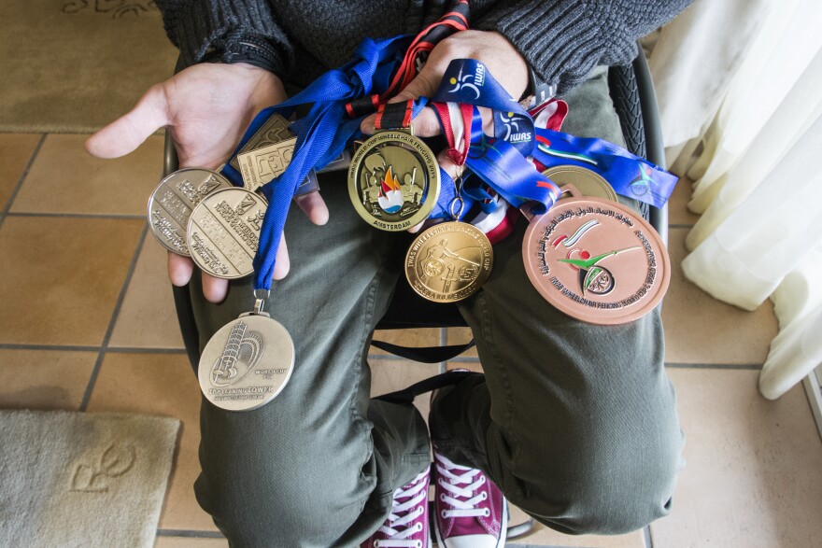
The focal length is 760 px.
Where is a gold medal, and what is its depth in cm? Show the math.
Position in the image: (394, 180)
Edge pixels: (393, 231), (394, 131)
Apparent size = √((394 - 393)² + (231 - 131)²) = 100 px
True size ≈ 6.8 cm
Distance = focal length · true size / apparent size = 760 · 6.8 / 100 = 51.7 cm
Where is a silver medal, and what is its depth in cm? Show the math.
Position in the image: (247, 362)
Edge pixels: (214, 404), (278, 322)
Apparent size = √((278 - 214)² + (404 - 322)²) = 104 px
True size ≈ 7.3 cm
Distance = focal length · true size / apparent size = 760 · 7.3 / 104 = 53.3 cm
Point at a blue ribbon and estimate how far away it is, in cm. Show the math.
Position in the image: (318, 133)
Edge pixels: (254, 287), (379, 40)
Apparent size = √((379 - 254)² + (287 - 40)²) = 277 px
True size ≈ 19.3 cm
Distance = focal length · true size / apparent size = 760 · 19.3 / 277 = 53.0 cm
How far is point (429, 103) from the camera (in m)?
0.522
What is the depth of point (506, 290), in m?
0.559
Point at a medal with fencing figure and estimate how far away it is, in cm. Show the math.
Position in the image: (449, 257)
Edge pixels: (433, 301), (460, 167)
Apparent size = √((460 - 433)² + (301 - 167)²) = 137 px
True size ≈ 9.9 cm
Distance = focal length · true size / apparent size = 760 · 9.9 / 137 = 54.9 cm
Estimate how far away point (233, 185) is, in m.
0.572
